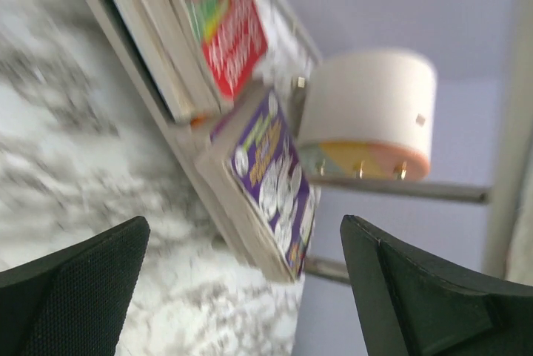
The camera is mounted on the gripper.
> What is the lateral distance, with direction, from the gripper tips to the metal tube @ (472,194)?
right by 0.278 m
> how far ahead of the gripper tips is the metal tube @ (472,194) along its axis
0.161 m
